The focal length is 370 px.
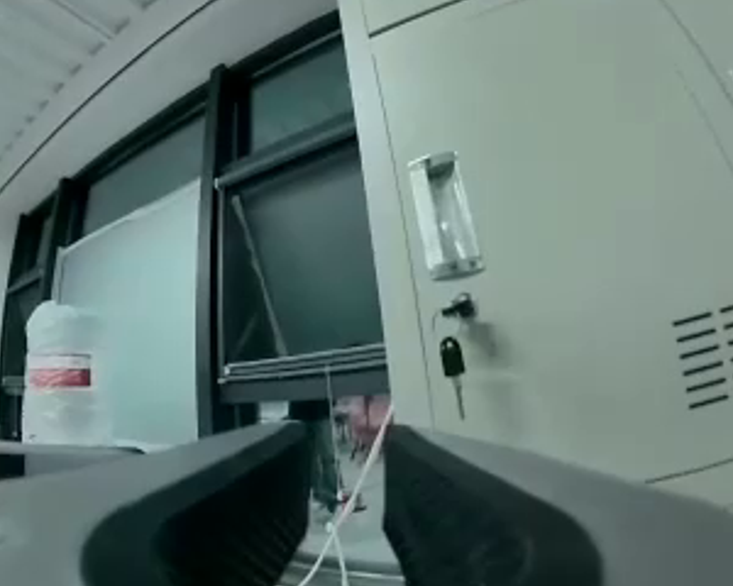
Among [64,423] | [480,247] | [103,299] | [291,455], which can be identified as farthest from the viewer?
[103,299]

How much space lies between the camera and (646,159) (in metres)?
0.229

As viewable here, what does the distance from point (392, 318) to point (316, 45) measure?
1.747 m

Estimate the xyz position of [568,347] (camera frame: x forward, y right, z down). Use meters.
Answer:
(0.240, 0.138, 0.040)

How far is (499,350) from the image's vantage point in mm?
259

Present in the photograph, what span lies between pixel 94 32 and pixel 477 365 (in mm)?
2476

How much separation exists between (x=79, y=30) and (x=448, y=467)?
99.93 inches

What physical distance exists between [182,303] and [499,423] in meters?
1.531

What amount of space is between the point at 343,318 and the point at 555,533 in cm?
121.5

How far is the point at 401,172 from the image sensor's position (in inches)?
12.28

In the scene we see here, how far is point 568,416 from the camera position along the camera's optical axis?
0.234 metres

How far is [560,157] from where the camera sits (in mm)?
258

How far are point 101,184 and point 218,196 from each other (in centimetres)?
150.3

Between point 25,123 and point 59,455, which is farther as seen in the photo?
point 25,123

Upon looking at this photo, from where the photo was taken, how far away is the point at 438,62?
1.025ft

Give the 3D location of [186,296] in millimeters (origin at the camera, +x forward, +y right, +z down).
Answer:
(1493, -772, 29)

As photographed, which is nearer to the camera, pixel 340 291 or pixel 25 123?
pixel 340 291

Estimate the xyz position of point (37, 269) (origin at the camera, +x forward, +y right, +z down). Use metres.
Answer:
(2.194, -2.470, -0.098)

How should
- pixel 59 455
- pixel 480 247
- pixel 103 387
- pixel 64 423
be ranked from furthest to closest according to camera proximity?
pixel 103 387
pixel 64 423
pixel 480 247
pixel 59 455

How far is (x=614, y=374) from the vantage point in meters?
0.225

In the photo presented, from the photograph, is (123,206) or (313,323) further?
(123,206)

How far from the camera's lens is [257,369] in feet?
4.015

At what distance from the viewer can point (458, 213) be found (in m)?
0.286
